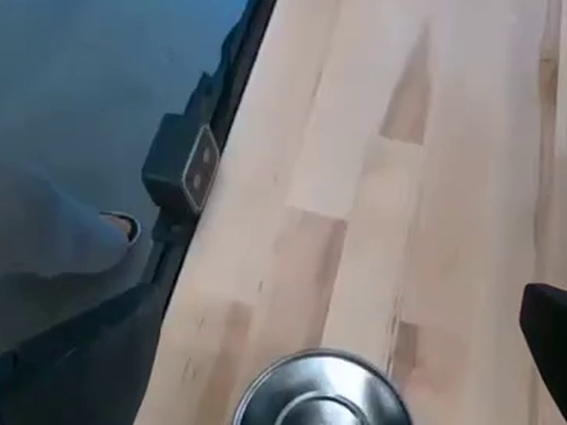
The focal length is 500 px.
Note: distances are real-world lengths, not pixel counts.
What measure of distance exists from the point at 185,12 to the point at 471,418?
4.380 ft

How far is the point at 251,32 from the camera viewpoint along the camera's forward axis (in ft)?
1.266

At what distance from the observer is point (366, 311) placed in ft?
0.994

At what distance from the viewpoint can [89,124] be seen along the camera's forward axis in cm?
122.3

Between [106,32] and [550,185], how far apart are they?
1279 mm

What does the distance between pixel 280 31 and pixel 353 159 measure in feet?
0.409

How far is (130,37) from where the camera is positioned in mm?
1331

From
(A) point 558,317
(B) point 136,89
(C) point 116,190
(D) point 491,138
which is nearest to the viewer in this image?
(A) point 558,317

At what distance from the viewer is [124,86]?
1.267 meters

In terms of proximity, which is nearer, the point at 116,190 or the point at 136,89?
the point at 116,190

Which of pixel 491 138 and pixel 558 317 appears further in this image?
pixel 491 138

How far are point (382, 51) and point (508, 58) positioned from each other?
99mm

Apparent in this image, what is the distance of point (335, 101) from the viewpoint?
36.3 centimetres

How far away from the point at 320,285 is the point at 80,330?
0.236 meters

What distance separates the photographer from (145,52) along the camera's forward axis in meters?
1.313

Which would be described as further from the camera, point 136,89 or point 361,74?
point 136,89

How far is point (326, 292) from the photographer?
307mm

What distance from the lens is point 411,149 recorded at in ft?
1.139

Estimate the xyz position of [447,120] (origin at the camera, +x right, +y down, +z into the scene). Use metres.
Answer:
(0.120, -0.068, 0.357)

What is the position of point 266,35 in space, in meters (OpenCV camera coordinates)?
(-0.013, -0.137, 0.386)

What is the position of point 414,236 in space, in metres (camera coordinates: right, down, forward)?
(0.087, 0.015, 0.322)

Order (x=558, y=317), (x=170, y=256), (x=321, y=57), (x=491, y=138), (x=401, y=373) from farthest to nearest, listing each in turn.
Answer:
(x=321, y=57)
(x=491, y=138)
(x=170, y=256)
(x=401, y=373)
(x=558, y=317)

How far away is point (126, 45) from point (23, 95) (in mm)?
284
